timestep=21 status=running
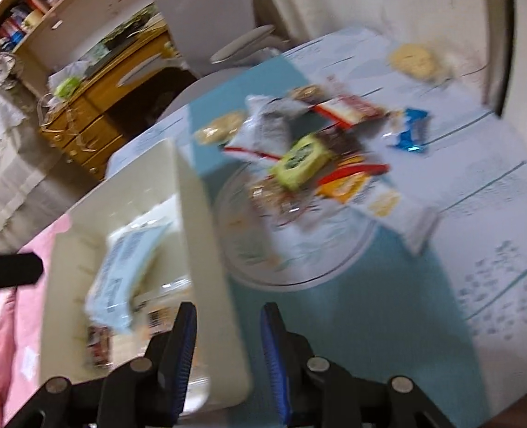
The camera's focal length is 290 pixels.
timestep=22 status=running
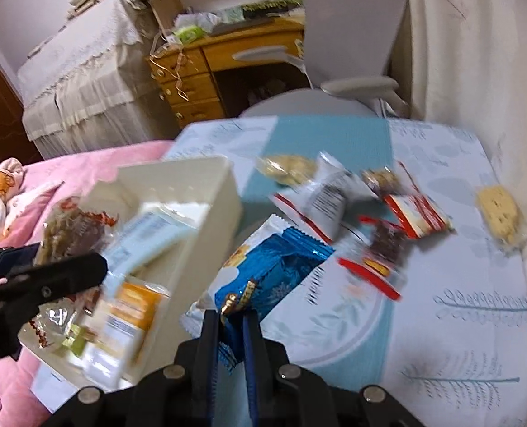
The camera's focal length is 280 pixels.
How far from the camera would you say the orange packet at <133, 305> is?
9.7 inches.
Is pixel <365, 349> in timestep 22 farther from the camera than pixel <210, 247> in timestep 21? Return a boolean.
False
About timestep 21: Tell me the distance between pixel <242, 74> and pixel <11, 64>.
54.1 inches.
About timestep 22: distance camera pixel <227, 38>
42.7 inches.
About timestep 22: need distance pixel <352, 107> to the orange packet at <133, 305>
36.0 inches.
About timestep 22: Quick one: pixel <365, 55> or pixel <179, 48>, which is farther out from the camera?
Pixel <179, 48>.
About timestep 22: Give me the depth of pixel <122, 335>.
9.0 inches.
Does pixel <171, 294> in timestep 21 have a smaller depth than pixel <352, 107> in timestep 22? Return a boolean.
True
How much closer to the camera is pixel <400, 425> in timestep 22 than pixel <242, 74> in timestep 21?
19.5 inches.
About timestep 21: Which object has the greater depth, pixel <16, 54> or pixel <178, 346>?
Pixel <16, 54>.
